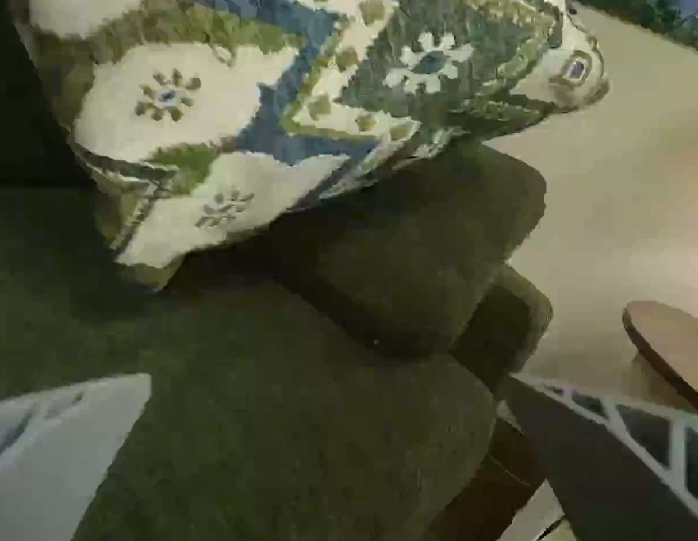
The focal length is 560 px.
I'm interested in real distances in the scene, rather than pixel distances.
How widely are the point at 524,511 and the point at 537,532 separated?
0.143 ft

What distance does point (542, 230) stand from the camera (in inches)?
62.10

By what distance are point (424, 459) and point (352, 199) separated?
278 millimetres

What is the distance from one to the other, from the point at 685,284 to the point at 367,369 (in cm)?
116.9

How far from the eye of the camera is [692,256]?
136.7 cm

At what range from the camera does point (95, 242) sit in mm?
580

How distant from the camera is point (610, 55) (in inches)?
55.36

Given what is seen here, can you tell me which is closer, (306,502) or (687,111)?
(306,502)

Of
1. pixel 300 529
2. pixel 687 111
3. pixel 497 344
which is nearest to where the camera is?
pixel 300 529

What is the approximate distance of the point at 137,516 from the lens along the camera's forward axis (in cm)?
32.9

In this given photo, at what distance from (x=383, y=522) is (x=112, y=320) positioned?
28.7 cm

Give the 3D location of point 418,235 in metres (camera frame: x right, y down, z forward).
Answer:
(0.076, -0.035, 0.592)

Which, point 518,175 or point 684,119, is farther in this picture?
point 684,119

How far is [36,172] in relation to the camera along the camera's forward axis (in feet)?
2.128

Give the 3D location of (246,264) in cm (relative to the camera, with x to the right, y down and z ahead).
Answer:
(-12.0, -0.5, 66.1)

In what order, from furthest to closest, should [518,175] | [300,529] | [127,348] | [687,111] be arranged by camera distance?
[687,111] > [518,175] > [127,348] > [300,529]

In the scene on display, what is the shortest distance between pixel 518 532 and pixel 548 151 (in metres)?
0.998

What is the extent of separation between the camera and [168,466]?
1.213 ft

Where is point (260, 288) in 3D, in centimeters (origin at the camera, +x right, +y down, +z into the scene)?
(-9.7, 2.2, 62.6)

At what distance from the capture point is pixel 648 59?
53.37 inches

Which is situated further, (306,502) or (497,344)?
(497,344)

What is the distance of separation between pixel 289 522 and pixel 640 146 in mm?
1377

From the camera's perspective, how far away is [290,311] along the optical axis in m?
0.605
